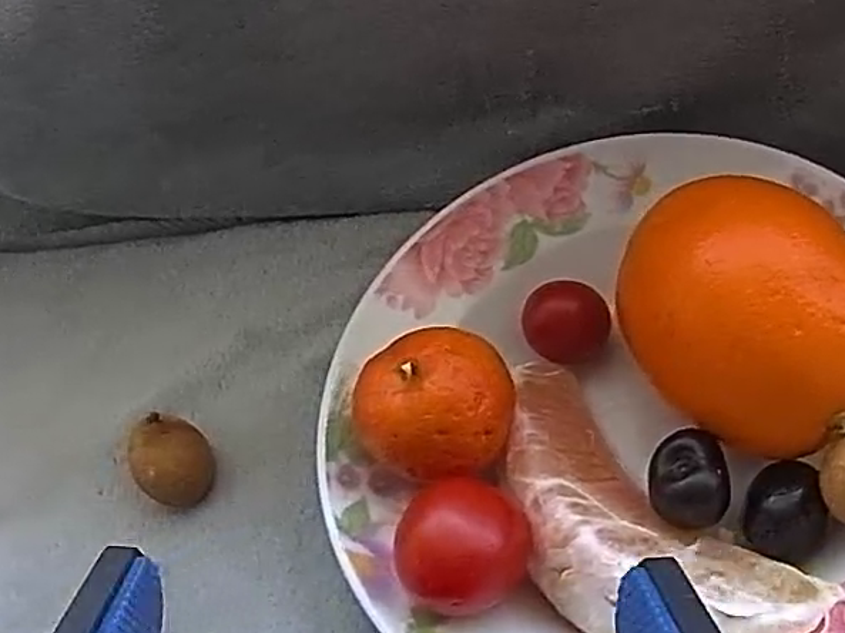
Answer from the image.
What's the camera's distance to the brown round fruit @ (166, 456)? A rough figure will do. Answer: Around 261 mm
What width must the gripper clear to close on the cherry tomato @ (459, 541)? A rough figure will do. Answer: Around 31 mm
